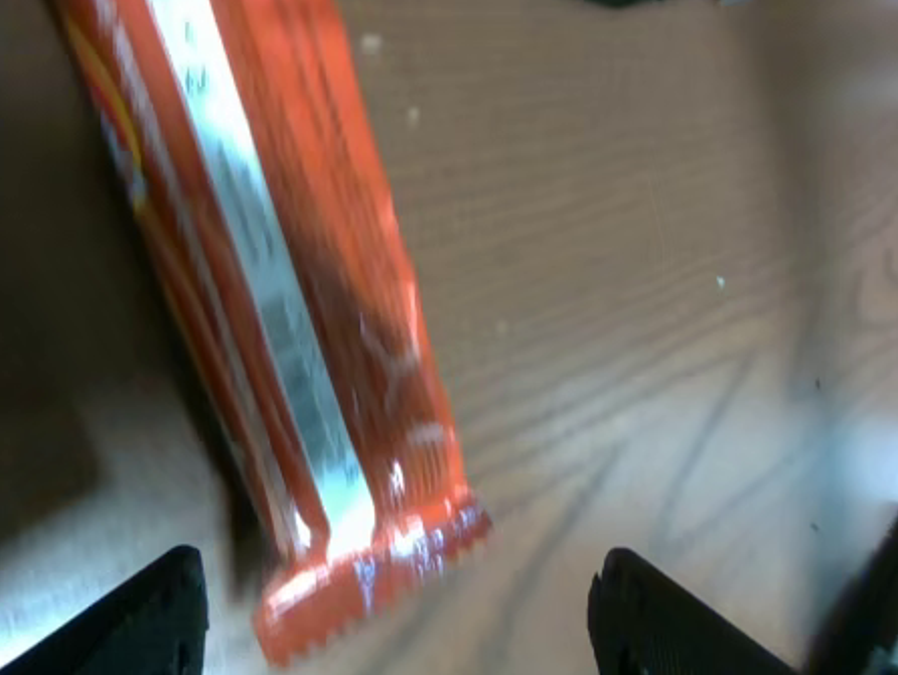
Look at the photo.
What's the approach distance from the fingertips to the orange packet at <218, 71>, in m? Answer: 0.035 meters
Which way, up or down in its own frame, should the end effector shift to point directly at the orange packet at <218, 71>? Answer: up
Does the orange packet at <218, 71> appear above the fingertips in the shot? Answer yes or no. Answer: yes
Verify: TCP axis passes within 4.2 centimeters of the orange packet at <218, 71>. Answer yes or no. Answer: no
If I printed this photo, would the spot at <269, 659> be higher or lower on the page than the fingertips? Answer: lower
